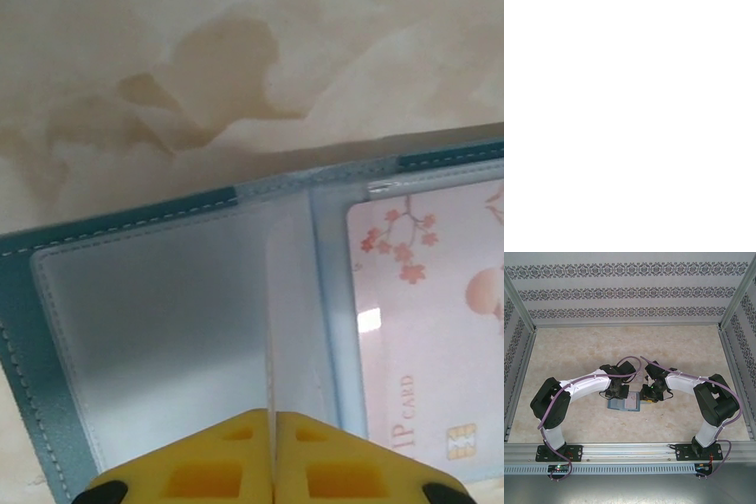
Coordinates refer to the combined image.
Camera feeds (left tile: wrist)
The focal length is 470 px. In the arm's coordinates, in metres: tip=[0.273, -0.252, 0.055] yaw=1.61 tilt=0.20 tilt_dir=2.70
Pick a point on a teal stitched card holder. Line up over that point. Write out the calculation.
Teal stitched card holder: at (8, 319)
Going straight down, the gripper lands at: (262, 352)
Error right in the picture ≈ -0.069 m
Error up in the picture ≈ 0.010 m
Picture right, in the arm's axes = (cos(yaw), sin(yaw)) = (cos(1.61), sin(1.61)) = (-0.039, 0.999)
Picture up, in the arm's axes = (-sin(yaw), cos(yaw)) = (-0.999, -0.039)
Move = error right · picture right + error up · picture up = -0.069 · (-0.039, 0.999) + 0.010 · (-0.999, -0.039) = (-0.007, -0.069) m
New position = tip + move = (0.273, -0.252) + (-0.007, -0.069) = (0.266, -0.321) m
Length of the move = √((-0.007)² + (-0.069)²) = 0.069 m
Lined up before moving (within 0.02 m)? 0.069 ≥ 0.02, so no
